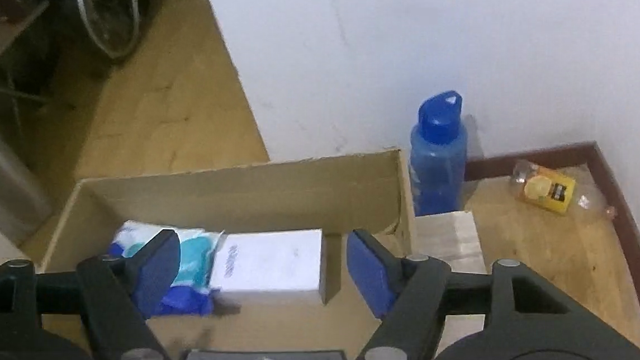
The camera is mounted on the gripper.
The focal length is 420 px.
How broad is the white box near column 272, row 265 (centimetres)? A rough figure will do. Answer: 6
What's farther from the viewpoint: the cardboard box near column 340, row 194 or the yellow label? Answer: yellow label
